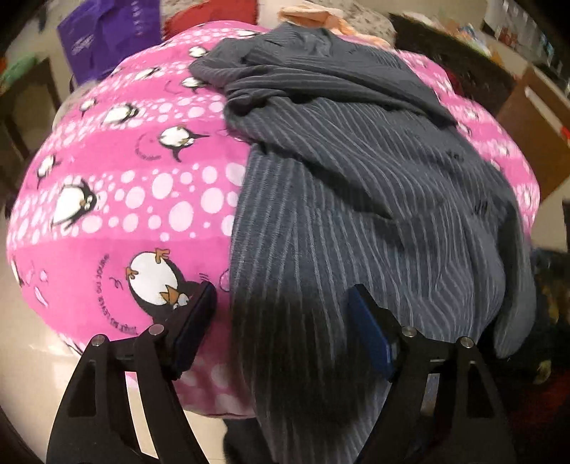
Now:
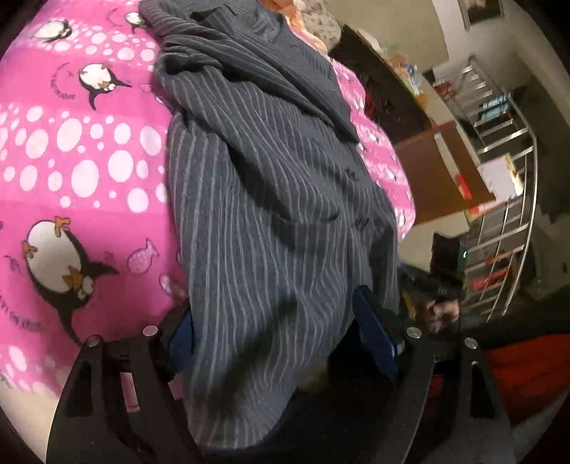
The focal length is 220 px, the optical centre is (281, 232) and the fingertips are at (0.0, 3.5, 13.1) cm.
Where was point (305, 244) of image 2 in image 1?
[413, 241]
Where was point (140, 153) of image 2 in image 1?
[229, 186]
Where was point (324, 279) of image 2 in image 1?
[444, 278]
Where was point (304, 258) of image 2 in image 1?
[416, 258]
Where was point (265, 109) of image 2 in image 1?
[344, 117]
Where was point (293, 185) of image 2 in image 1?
[382, 181]
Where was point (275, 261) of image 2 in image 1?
[381, 266]
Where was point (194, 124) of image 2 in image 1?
[271, 150]
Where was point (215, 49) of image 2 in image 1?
[269, 81]
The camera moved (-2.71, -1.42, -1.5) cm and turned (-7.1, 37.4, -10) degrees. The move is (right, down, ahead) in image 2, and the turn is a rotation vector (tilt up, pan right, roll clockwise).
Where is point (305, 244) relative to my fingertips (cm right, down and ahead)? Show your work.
Match in image 1: (413, 241)
Lens distortion: too large to triangulate
Estimated depth ≈ 19.5 cm
Right of the camera = (x - centre x) · depth / focal length = (305 - 281) · 19.5 / 220 = 2.1 cm
Down from the camera = (y - centre y) · depth / focal length = (244 - 232) · 19.5 / 220 = 1.1 cm
From the fingertips = (right, down, depth) - fingertips = (2.1, 1.1, 19.5) - (0.0, 3.5, 13.1) = (2.1, -2.4, 6.4) cm
Is that point where the fingertips would close? no
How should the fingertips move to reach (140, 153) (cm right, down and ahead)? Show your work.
Match in image 1: (229, 186)
Lens distortion: too large to triangulate
Estimated depth ≈ 11.7 cm
Right of the camera ≈ -9.4 cm
Down from the camera ≈ -5.3 cm
From the fingertips = (right, down, depth) - fingertips = (-9.4, -5.3, 11.7) - (0.0, 3.5, 13.1) = (-9.4, -8.8, -1.4) cm
Is that point where the fingertips would close? no
